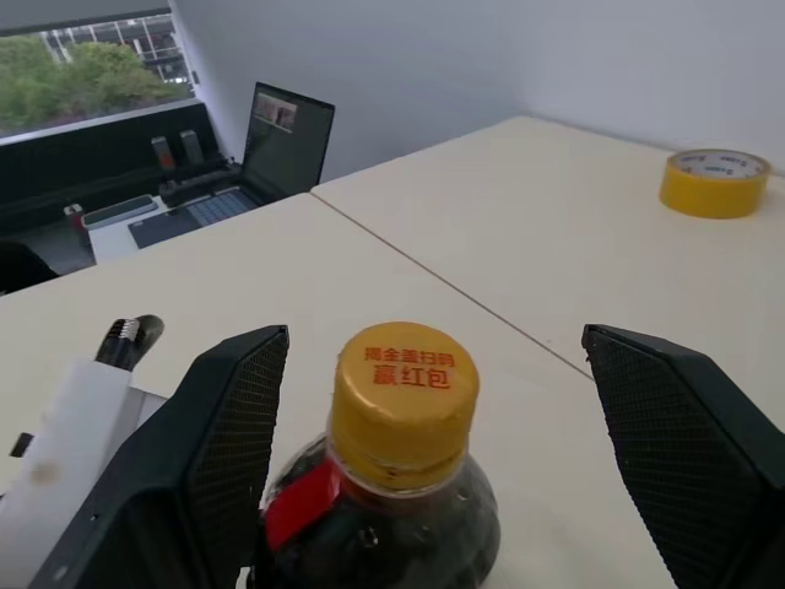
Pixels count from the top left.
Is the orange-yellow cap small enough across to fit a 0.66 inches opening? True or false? False.
